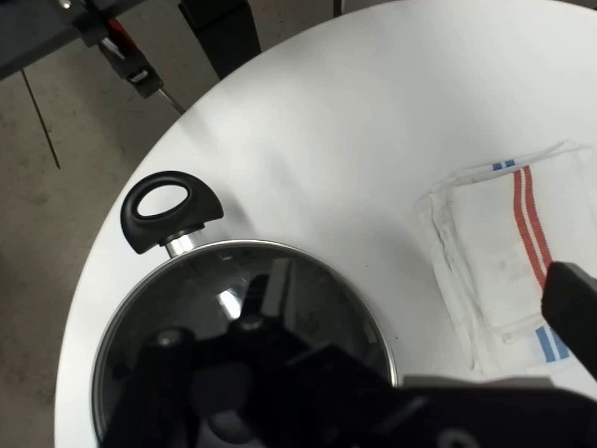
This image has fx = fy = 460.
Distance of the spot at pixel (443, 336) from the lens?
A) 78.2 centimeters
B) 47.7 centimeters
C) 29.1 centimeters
B
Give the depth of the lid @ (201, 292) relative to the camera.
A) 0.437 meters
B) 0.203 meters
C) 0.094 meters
A
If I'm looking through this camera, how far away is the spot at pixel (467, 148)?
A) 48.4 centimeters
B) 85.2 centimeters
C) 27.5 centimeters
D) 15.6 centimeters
A
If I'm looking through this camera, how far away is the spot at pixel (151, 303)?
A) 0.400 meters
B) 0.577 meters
A
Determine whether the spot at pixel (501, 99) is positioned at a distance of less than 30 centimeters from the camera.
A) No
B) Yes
A
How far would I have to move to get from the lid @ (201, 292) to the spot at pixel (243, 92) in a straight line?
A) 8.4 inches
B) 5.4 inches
A
